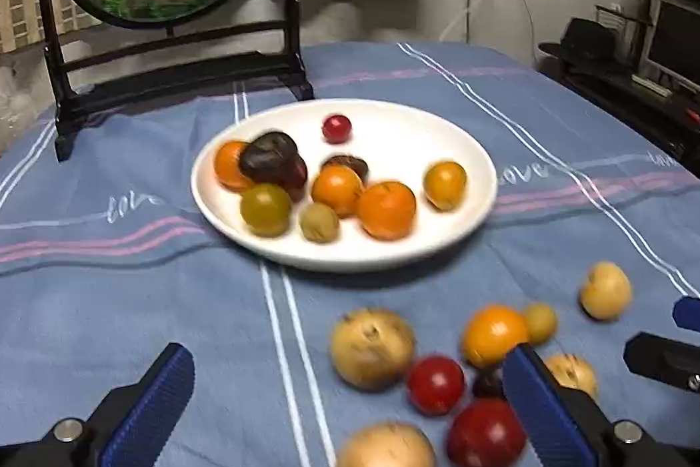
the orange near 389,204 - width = 1.6 inches
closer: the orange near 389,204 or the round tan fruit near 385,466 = the round tan fruit
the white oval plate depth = 16.3 inches
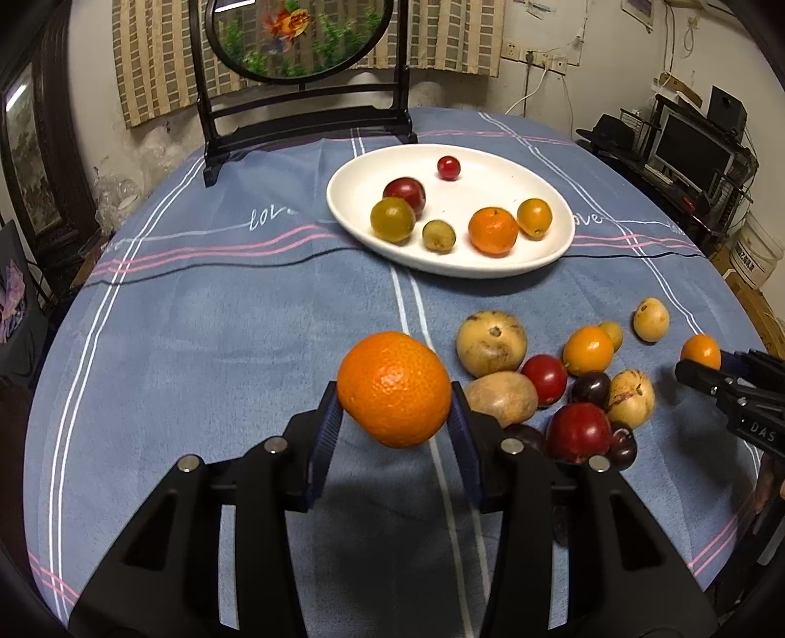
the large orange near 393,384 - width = 1.7 inches
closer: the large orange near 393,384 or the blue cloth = the large orange
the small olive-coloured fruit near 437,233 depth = 9.5 inches
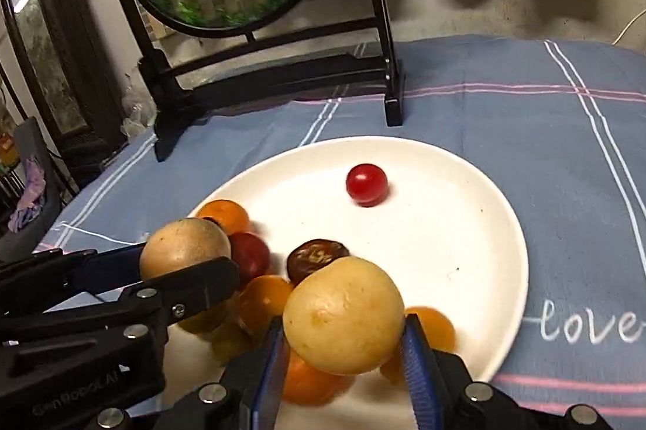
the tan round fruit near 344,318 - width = 1.4 inches
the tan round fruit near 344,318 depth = 3.8 inches
